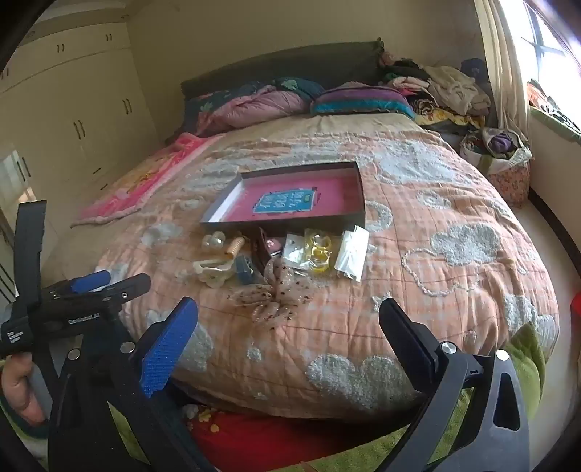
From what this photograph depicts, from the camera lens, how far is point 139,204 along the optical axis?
686 millimetres

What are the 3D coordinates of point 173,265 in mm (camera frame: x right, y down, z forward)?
(-219, 52, 382)

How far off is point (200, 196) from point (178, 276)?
0.953ft

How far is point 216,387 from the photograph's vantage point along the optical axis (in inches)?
10.12

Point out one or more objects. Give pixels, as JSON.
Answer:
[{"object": "open box", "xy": [358, 192]}]

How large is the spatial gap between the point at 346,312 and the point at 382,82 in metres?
2.128

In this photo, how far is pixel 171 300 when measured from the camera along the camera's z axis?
325 mm

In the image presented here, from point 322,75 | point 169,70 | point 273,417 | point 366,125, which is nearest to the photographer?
point 273,417

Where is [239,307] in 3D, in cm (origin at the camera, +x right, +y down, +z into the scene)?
(-6.8, 9.6, 29.2)

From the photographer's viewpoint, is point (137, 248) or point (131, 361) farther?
point (137, 248)

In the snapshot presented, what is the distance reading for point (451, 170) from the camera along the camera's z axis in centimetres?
45.1

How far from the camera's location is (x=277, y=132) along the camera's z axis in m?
1.036

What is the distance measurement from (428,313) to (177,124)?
308.7 centimetres

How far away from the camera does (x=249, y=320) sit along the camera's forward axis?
275 millimetres

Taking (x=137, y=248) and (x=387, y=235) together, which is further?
(x=137, y=248)

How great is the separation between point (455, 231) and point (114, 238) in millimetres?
860

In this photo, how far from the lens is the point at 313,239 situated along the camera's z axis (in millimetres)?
340

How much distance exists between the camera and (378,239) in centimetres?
33.1
